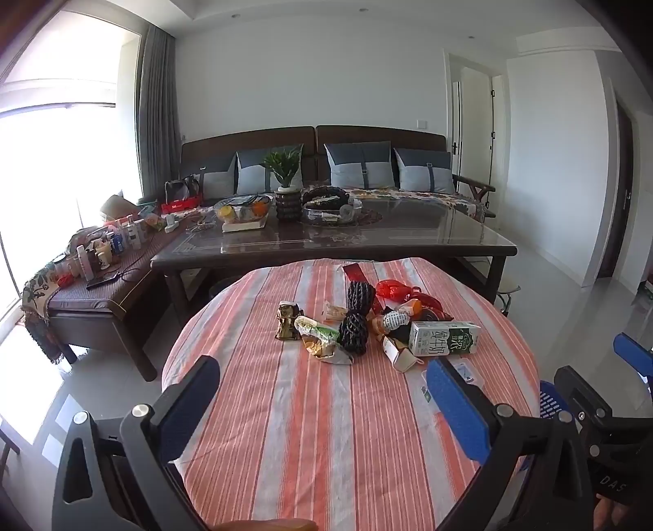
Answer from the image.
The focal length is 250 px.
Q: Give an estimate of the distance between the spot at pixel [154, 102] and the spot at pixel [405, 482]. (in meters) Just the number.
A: 2.8
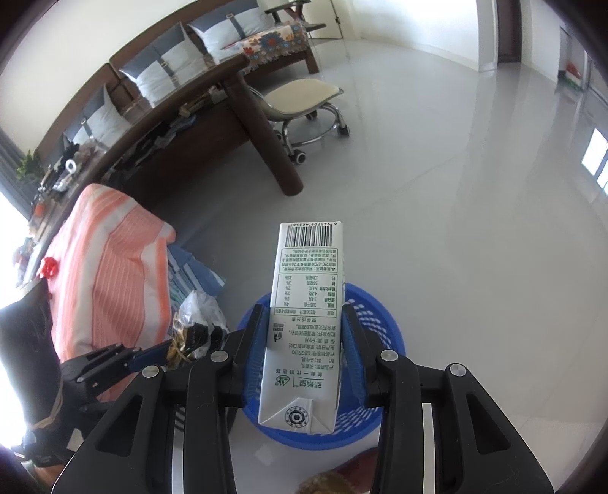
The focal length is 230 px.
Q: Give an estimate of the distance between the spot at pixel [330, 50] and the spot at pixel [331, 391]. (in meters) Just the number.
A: 2.5
